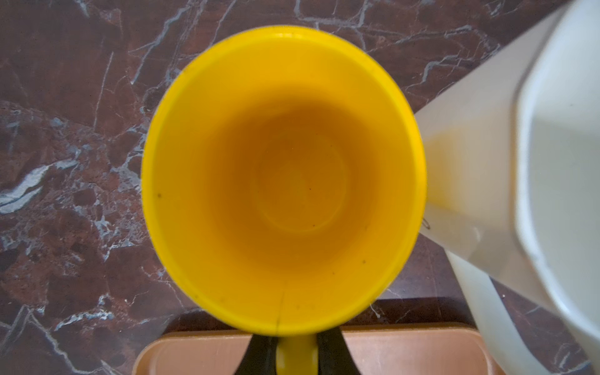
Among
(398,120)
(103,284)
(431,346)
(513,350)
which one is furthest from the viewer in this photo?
(103,284)

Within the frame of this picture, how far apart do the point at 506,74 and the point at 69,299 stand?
0.294 meters

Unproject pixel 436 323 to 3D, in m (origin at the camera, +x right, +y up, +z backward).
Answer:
(0.097, -0.090, -0.148)

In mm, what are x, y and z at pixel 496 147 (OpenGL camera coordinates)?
(43, 8, -46)

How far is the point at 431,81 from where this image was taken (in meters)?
0.148

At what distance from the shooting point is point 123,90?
16.7cm

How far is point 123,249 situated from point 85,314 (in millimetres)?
63

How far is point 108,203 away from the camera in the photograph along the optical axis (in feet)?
0.559

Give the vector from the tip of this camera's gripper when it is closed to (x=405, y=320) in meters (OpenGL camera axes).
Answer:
(0.079, -0.040, -0.059)

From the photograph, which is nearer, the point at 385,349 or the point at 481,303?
the point at 481,303

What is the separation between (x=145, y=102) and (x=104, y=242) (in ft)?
0.367

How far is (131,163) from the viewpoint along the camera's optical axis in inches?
6.62

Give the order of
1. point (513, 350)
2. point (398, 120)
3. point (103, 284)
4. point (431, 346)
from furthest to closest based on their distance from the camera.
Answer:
1. point (103, 284)
2. point (431, 346)
3. point (513, 350)
4. point (398, 120)

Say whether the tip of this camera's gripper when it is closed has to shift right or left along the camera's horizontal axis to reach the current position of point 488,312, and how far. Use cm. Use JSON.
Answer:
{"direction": "right", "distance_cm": 8.8}

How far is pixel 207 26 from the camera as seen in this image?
0.160 meters

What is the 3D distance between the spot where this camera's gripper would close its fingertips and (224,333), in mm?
101

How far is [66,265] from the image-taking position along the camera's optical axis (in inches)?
6.89

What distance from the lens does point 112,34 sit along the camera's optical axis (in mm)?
166

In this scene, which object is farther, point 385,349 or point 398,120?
point 385,349

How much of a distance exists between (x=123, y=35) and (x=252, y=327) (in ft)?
0.726

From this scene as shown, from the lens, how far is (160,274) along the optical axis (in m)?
0.168

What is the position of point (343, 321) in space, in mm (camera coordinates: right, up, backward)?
(13, -36, -60)

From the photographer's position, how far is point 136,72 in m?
0.166

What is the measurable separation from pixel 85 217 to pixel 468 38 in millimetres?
318

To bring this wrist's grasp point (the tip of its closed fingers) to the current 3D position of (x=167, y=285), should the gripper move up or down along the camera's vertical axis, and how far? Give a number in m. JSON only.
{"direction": "down", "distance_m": 0.023}

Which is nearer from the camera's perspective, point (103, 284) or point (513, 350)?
point (513, 350)

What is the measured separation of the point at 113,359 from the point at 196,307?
0.279ft
